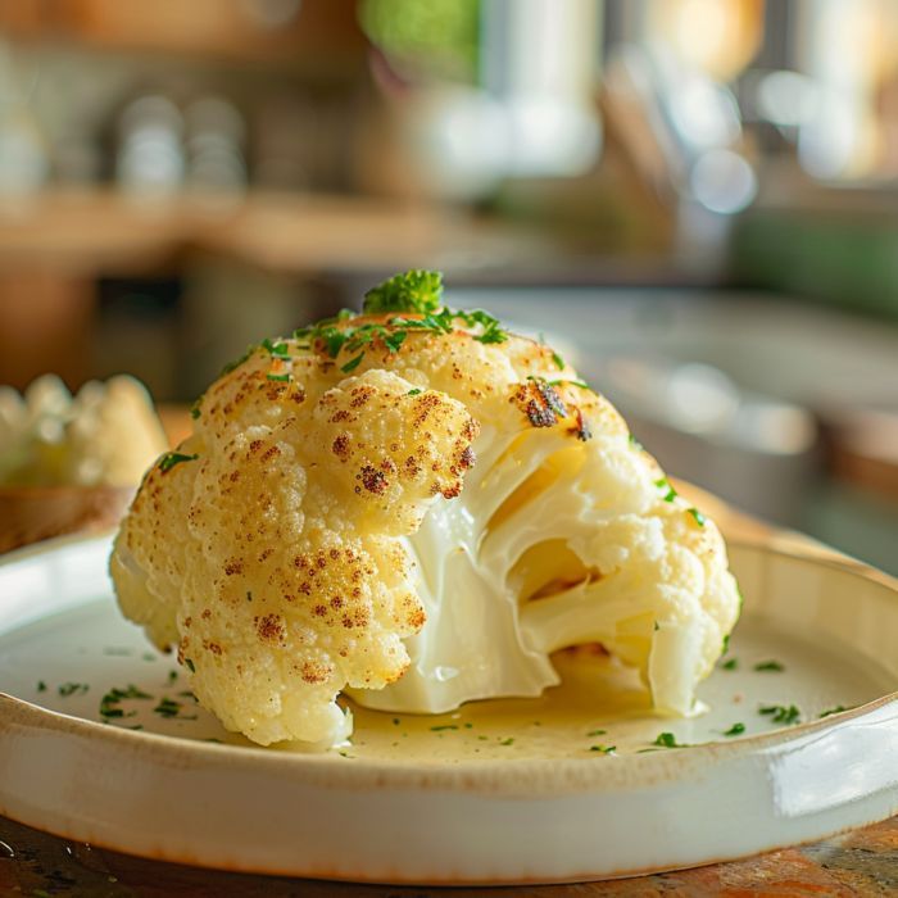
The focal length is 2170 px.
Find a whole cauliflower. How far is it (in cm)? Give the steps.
Pixel: (399, 534)
Edge pixels: (127, 524), (717, 534)
Size in the image = √((717 - 127)² + (534 - 524)²) = 590 px
Real size ≈ 13.0 cm
Depth = focal length × real size / size in the image = 2170 × 13.0 / 590 = 47.8 cm
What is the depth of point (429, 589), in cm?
48.0
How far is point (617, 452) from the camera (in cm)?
48.9
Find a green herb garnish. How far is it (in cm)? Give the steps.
Pixel: (406, 293)
Edge pixels: (362, 304), (441, 286)
Size in the image = √((441 - 362)² + (304 - 286)²) = 81 px
Real size ≈ 1.9 cm
Depth = focal length × real size / size in the image = 2170 × 1.9 / 81 = 50.9 cm
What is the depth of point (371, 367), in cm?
47.7
